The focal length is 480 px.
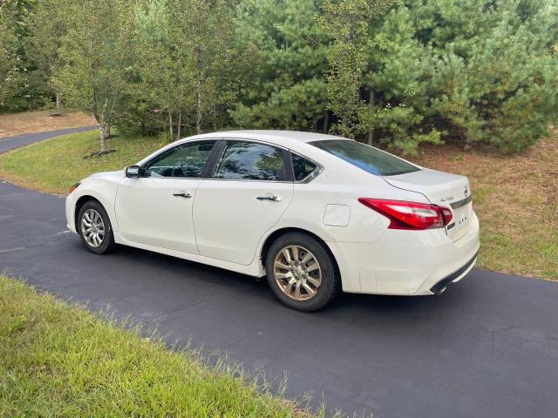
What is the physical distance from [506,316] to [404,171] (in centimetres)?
156

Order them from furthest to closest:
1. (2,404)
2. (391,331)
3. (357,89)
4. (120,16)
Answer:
(120,16)
(357,89)
(391,331)
(2,404)

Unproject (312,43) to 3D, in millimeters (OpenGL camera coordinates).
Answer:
(750, 3713, -10805)

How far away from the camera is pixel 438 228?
3.84m

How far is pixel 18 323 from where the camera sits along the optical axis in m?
3.63

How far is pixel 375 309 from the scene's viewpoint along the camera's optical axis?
4.41 meters

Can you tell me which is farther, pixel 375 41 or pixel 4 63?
pixel 4 63

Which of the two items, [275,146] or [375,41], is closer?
[275,146]

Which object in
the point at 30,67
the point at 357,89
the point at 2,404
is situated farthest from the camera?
the point at 30,67

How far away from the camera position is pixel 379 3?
9.66 m

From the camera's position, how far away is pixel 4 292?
4293mm

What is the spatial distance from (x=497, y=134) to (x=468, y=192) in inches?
251

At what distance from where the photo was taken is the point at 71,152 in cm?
1814

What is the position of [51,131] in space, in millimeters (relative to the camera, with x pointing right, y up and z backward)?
(-13708, 4710, -29172)

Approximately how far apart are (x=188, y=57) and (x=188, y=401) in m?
11.3

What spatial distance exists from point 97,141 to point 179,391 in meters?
18.6

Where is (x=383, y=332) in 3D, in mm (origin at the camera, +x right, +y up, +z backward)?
(847, -1003, -3928)

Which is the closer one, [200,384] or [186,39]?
[200,384]

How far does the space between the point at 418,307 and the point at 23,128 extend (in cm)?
3213

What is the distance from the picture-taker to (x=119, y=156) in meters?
16.2

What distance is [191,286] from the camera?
4.92m

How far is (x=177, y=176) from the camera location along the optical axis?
520 centimetres

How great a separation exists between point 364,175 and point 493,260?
2739mm
